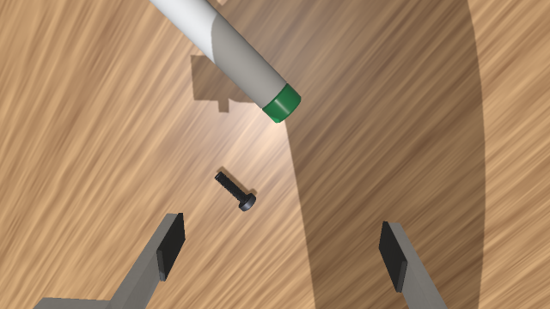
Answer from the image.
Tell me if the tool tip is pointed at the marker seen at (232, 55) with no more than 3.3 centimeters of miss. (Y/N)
N
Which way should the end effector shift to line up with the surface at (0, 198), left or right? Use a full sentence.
To grasp the surface at (0, 198), the jaws have to slide left.
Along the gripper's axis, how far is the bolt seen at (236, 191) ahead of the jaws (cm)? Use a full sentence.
The remaining forward travel before the fingers are even with the bolt seen at (236, 191) is 7.8 centimeters.
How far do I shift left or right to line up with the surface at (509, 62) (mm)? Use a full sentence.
The left/right gap between the gripper fingers and the surface at (509, 62) measures 113 millimeters to the right.
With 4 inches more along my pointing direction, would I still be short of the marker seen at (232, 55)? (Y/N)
N
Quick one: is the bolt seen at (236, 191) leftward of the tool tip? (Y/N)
Y
